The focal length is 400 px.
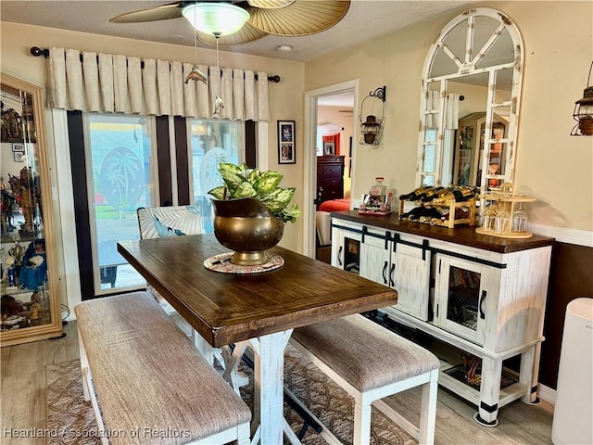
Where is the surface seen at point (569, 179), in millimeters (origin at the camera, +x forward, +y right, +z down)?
(2152, 1463, -231)

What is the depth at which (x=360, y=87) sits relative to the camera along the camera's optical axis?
11.6ft

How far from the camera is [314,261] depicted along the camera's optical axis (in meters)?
2.05

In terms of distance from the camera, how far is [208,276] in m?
1.72

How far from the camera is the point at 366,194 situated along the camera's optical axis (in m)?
3.35

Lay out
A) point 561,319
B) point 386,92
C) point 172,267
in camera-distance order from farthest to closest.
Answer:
point 386,92 → point 561,319 → point 172,267

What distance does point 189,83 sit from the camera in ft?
11.8

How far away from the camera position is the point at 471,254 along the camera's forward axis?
2158mm

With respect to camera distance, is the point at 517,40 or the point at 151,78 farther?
the point at 151,78

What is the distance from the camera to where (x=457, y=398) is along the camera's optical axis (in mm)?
2373

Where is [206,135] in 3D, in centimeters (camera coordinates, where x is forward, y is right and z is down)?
(386, -87, -83)

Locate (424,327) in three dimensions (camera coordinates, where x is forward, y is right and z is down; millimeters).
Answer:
(2479, 792, 649)

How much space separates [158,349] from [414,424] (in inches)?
55.6

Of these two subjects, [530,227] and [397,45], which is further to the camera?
[397,45]

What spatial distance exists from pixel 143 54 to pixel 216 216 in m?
2.40

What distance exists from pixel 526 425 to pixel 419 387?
0.59 m

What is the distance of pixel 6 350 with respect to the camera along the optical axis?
2.92m

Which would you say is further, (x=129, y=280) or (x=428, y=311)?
(x=129, y=280)

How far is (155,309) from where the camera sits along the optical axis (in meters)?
2.11

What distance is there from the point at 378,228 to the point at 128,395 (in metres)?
1.86

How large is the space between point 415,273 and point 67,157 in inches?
113

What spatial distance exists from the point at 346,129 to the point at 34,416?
23.7ft

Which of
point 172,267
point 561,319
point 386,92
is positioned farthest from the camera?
point 386,92
